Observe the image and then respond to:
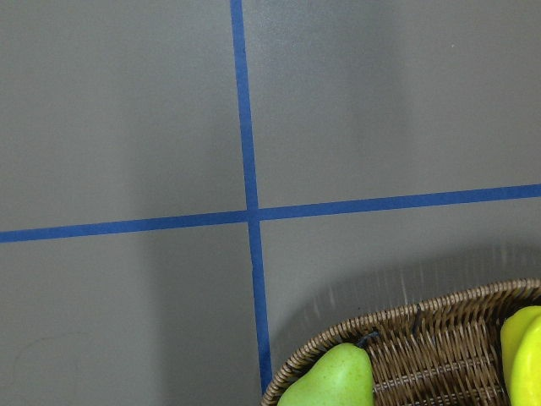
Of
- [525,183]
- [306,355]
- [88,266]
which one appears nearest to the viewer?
[306,355]

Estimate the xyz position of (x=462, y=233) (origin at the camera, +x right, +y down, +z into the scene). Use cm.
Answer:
(15.6, 2.6, 31.7)

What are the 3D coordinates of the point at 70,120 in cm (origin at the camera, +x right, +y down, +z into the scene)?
(-17.9, -7.3, 34.8)

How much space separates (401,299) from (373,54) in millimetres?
205

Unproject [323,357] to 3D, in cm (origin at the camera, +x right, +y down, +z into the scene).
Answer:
(3.8, 11.3, 28.3)

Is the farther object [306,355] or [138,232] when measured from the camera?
[138,232]

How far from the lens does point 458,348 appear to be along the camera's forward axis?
307 millimetres

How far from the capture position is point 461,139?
1.043ft

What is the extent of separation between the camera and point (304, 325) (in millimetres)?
329

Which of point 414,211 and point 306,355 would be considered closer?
point 306,355

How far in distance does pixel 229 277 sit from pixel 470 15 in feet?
0.967

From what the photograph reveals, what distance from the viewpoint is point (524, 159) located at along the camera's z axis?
313mm

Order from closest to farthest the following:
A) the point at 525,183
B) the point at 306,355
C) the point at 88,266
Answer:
the point at 306,355 → the point at 525,183 → the point at 88,266

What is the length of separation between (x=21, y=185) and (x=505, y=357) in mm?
419

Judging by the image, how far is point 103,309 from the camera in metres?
0.345

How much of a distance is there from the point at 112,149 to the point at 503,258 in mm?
342

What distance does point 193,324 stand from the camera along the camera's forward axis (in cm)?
33.8

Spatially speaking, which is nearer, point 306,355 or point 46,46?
point 306,355

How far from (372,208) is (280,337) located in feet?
0.440

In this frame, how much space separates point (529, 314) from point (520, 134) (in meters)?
0.141

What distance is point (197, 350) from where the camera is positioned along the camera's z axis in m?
0.337

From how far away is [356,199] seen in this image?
32.5cm

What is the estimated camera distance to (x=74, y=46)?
1.142 ft
